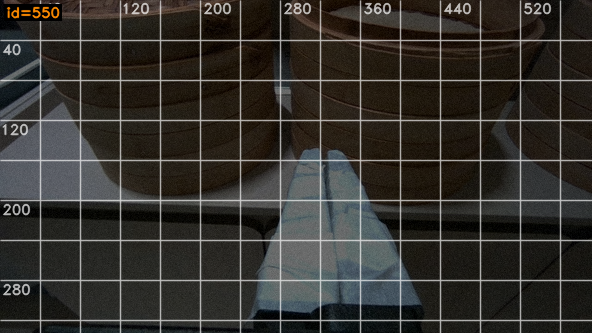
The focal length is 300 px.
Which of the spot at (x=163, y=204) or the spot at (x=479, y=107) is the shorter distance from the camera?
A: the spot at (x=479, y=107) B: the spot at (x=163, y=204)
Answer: A
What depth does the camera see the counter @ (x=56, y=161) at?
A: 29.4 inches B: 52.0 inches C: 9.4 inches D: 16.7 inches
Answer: D
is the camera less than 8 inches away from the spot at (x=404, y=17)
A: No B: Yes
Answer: A
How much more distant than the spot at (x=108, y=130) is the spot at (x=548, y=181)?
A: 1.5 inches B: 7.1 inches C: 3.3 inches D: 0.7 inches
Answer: C
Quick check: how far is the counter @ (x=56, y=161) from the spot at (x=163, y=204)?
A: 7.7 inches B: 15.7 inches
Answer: A
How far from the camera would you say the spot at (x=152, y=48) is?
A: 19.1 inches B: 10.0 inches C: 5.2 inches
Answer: B
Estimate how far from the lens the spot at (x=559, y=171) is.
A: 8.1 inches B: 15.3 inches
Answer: B
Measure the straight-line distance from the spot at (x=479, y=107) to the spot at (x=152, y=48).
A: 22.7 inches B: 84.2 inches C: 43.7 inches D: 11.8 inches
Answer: D
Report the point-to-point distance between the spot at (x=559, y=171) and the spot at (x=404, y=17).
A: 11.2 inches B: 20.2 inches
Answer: A
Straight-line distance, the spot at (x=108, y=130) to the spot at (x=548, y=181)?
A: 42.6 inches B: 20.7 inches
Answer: B
